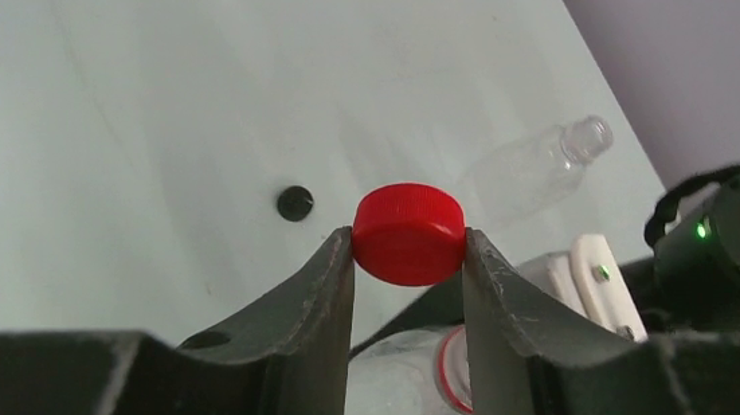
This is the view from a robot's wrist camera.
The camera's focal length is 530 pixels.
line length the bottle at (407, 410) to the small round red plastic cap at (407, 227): 13.6 cm.
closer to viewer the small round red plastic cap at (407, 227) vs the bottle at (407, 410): The small round red plastic cap.
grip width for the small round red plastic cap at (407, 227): 2.9 cm.
